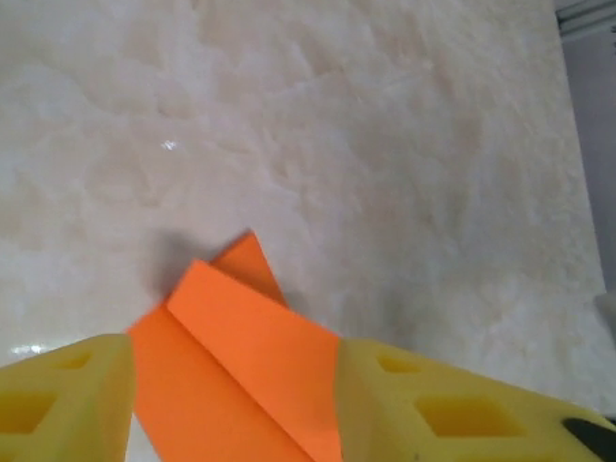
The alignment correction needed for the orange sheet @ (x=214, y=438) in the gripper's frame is 0.3 in to the left and 5.4 in down.
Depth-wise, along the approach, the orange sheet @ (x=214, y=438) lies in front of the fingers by 3.5 in.
